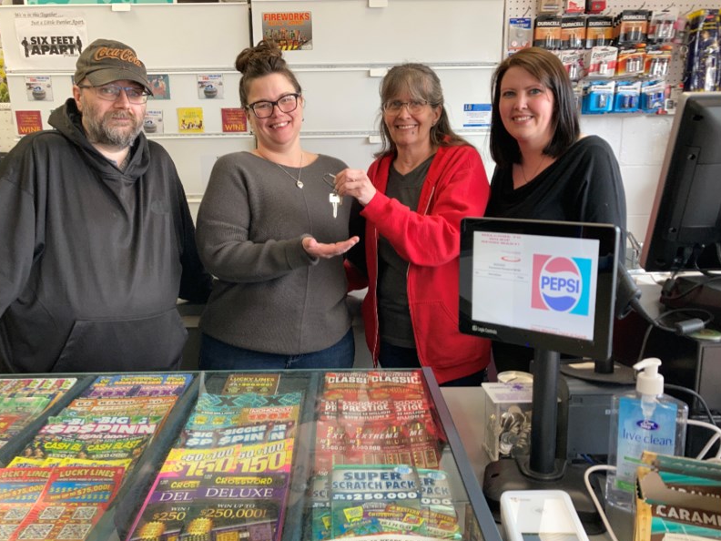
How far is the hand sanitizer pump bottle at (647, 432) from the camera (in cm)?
105.4
